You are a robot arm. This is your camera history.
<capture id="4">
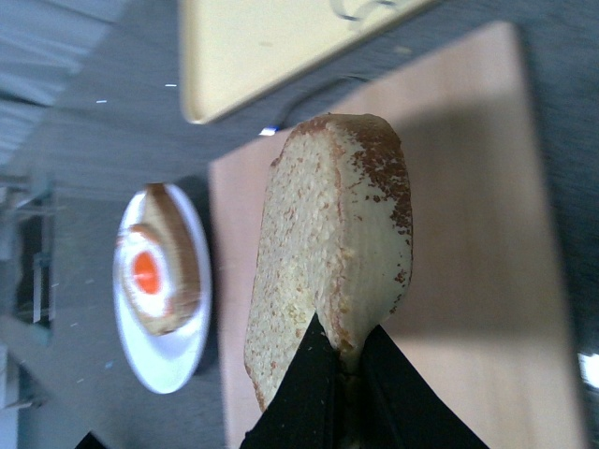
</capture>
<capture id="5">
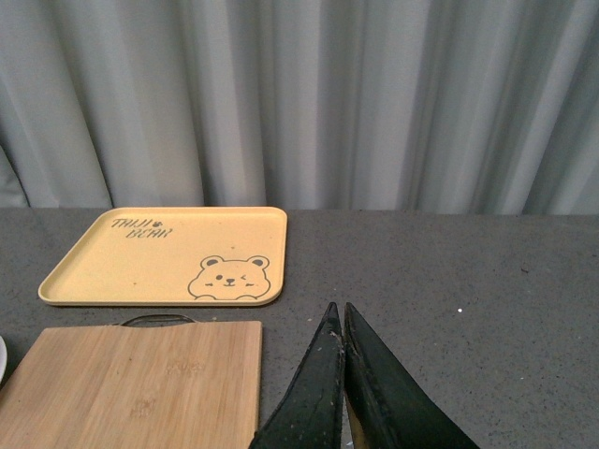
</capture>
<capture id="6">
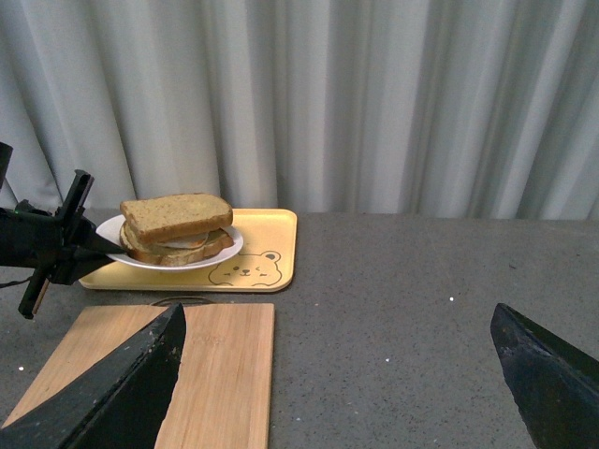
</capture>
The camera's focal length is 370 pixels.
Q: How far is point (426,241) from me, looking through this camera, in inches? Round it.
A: 25 inches
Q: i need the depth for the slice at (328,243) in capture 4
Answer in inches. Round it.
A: 3 inches
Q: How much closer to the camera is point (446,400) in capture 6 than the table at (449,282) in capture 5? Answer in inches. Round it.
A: 5 inches
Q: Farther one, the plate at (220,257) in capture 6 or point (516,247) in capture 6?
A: Point (516,247) in capture 6
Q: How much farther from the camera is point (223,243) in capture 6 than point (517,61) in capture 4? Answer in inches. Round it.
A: 15 inches
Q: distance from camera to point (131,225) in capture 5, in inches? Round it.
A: 24 inches
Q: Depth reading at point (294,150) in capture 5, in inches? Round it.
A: 25 inches
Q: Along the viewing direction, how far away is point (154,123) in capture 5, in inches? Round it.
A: 23 inches
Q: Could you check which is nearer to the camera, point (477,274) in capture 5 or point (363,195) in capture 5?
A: Point (477,274) in capture 5
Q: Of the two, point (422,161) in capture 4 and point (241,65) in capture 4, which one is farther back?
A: Point (241,65) in capture 4
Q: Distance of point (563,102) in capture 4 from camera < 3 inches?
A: No
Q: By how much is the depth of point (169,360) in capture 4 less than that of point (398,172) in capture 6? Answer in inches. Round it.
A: 13 inches
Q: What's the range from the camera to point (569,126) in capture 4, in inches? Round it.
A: 6 inches
